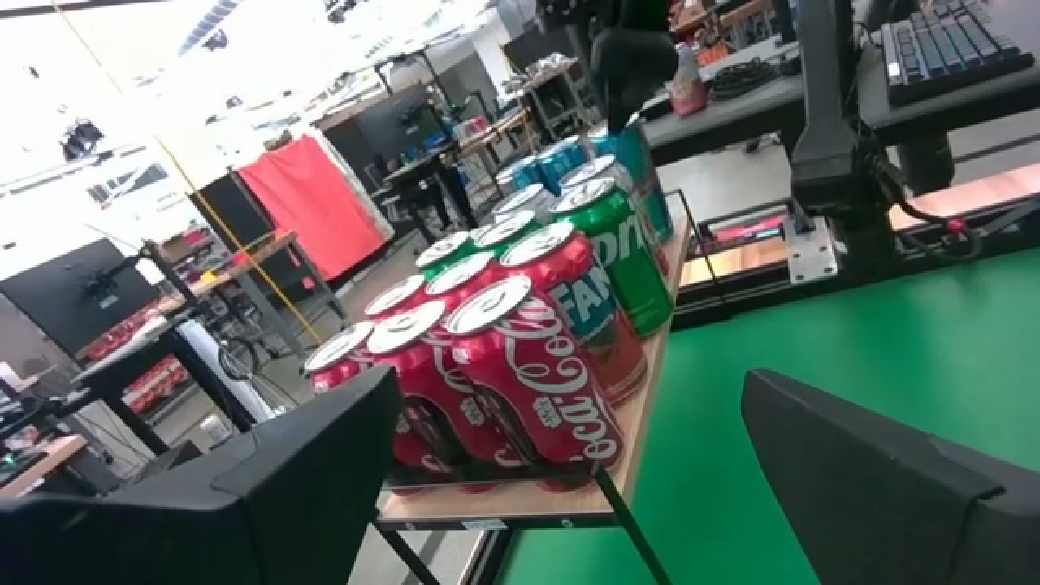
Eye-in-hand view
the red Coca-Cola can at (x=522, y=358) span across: 6.0 cm.
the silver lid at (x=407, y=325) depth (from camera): 32.0 cm.
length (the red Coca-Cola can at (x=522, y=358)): 11.2 cm.
